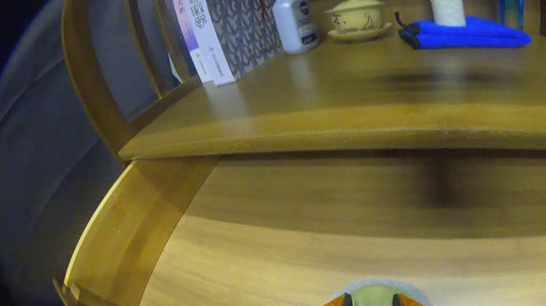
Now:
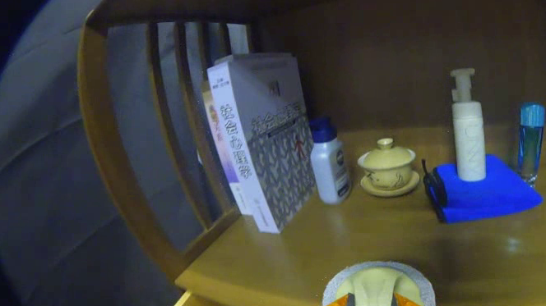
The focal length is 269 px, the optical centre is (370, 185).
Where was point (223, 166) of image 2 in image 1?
[184, 35]
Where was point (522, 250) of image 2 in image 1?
[516, 68]
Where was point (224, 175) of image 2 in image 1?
[185, 45]
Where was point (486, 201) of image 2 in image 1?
[466, 32]
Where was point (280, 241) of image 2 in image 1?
[236, 89]
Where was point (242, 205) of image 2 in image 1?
[202, 72]
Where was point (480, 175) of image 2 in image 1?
[459, 22]
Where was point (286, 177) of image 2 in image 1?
[246, 30]
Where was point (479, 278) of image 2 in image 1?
[467, 80]
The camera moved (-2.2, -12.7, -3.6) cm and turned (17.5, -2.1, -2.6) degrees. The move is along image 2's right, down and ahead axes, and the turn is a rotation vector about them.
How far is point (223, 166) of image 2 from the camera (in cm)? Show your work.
Match in image 1: (184, 35)
Lens distortion: too large to triangulate
Depth: about 34.9 cm
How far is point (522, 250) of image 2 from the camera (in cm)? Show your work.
Match in image 1: (516, 68)
Lens distortion: too large to triangulate
Depth: about 24.0 cm
